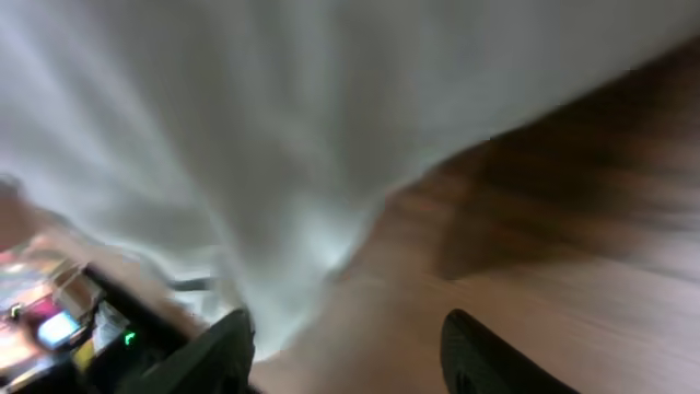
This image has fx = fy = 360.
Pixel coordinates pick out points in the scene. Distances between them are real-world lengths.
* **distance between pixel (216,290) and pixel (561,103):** 22.0 cm
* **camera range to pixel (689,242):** 6.3 cm
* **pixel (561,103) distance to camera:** 6.2 cm
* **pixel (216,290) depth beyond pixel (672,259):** 16.2 cm
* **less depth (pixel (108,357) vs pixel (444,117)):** pixel (444,117)
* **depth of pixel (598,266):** 7.5 cm
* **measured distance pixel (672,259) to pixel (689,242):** 0.5 cm
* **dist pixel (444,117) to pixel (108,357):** 53.6 cm
